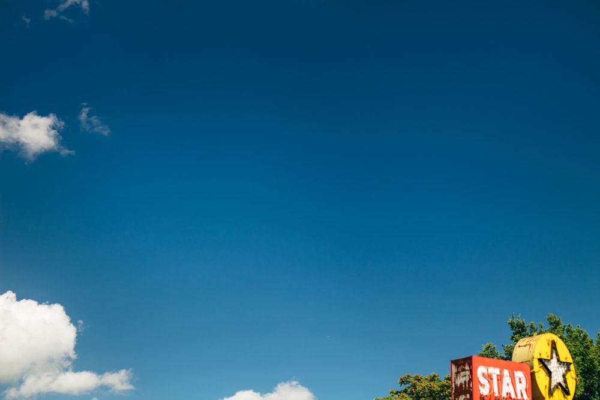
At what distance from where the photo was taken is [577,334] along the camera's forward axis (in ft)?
142

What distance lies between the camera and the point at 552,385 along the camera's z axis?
82.5 ft

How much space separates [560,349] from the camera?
26.5 meters

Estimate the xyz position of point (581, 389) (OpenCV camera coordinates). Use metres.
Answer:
(23.64, 15.91, 39.19)

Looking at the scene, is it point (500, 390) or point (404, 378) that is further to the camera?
point (404, 378)

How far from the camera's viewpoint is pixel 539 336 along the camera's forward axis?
2583 centimetres

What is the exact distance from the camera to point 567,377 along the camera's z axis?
26.2 metres

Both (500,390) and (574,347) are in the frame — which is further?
(574,347)

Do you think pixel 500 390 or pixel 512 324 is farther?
pixel 512 324

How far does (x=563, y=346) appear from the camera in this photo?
87.9 ft

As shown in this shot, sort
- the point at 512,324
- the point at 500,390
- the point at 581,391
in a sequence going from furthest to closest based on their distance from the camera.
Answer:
the point at 512,324 → the point at 581,391 → the point at 500,390

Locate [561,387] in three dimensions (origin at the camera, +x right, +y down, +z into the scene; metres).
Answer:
(14.39, 10.32, 25.66)

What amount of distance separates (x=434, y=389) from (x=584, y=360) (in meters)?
14.1

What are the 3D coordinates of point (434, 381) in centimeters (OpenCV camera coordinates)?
(1440, 1938, 4994)

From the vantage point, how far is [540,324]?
4544 centimetres

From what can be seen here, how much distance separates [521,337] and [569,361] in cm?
1985

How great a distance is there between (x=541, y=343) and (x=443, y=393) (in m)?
24.0

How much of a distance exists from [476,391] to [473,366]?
108 cm

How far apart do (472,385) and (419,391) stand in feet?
96.6

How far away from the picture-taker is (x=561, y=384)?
25.7 m

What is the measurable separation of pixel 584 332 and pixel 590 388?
522cm

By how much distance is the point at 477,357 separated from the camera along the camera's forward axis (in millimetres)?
22891

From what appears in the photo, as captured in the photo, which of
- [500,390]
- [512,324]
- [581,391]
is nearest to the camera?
[500,390]
